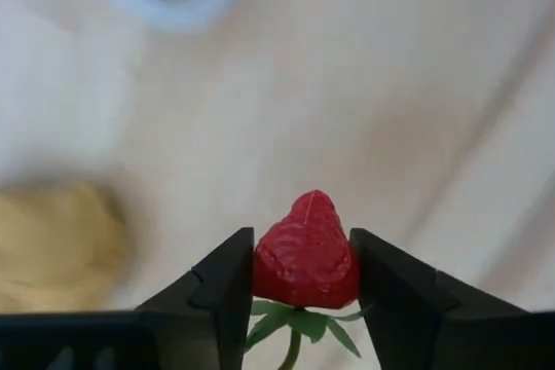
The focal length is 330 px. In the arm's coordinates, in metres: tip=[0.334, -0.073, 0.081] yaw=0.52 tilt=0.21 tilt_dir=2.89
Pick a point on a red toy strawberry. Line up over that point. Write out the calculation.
Red toy strawberry: pixel (306, 263)
Where the gripper would land: (306, 245)
Error right in the image ~ 0.002 m
Error up in the image ~ 0.005 m (measured parallel to the ground, though from here the point appears below the landing spot)
Image right, in the arm's axes = (cos(yaw), sin(yaw)) = (cos(0.52), sin(0.52)) = (0.868, 0.497)
Image up, in the arm's axes = (-sin(yaw), cos(yaw)) = (-0.497, 0.868)
Move = error right * image right + error up * image up = 0.002 * (0.868, 0.497) + 0.005 * (-0.497, 0.868) = (-0.001, 0.005) m
Goal = tip + move = (0.334, -0.073) + (-0.001, 0.005) = (0.333, -0.068) m
Distance to move = sqrt((-0.001)**2 + 0.005**2) = 0.005 m
Lined up to begin with (within 0.02 m)? 0.005 < 0.02, so yes
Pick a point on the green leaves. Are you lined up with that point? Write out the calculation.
Green leaves: pixel (289, 321)
Where the gripper would land: (306, 245)
Error right in the image ~ -0.003 m
Error up in the image ~ -0.016 m
Image right, in the arm's axes = (cos(yaw), sin(yaw)) = (cos(0.52), sin(0.52)) = (0.868, 0.497)
Image up, in the arm's axes = (-sin(yaw), cos(yaw)) = (-0.497, 0.868)
Move = error right * image right + error up * image up = -0.003 * (0.868, 0.497) + (-0.016) * (-0.497, 0.868) = (0.005, -0.015) m
Goal = tip + move = (0.334, -0.073) + (0.005, -0.015) = (0.339, -0.088) m
Distance to move = sqrt(0.005**2 + (-0.015)**2) = 0.016 m
Lined up (within 0.02 m)? 0.016 < 0.02, so yes
